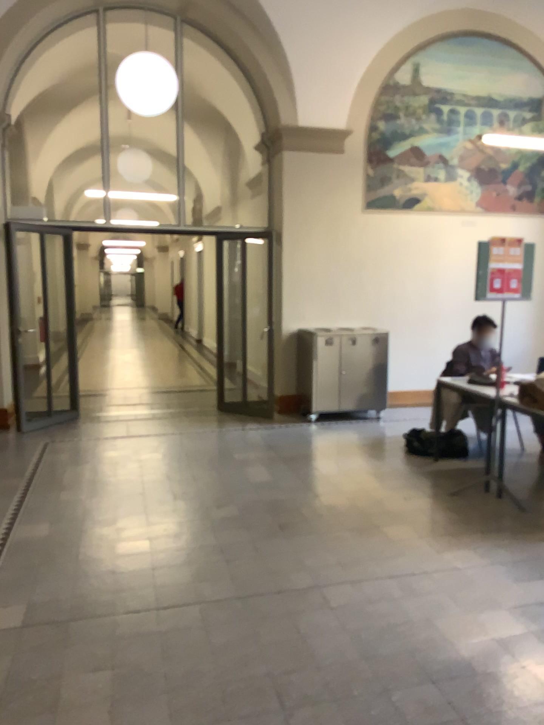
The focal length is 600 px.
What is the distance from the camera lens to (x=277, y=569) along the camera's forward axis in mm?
3211

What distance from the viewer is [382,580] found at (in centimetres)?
308

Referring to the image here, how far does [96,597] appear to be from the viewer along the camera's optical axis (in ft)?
9.57

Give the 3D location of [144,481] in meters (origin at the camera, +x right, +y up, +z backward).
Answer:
(-0.95, -0.96, -4.52)

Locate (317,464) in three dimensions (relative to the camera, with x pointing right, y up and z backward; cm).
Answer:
(38, -91, -495)

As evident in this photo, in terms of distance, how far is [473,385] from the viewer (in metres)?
4.64

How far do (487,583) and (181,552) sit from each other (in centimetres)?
165

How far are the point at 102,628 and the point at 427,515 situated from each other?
219 centimetres

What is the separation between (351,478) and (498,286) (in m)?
1.79

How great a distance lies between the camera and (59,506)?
13.3 feet

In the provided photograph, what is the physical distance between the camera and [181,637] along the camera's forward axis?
259 centimetres

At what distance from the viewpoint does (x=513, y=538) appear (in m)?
3.59

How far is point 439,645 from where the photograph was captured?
8.31 feet

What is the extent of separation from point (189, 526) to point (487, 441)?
221 centimetres

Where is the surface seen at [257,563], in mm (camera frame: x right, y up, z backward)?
(-71, -1144, -3273)

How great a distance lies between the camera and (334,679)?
7.63 feet

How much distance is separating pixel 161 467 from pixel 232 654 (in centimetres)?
248
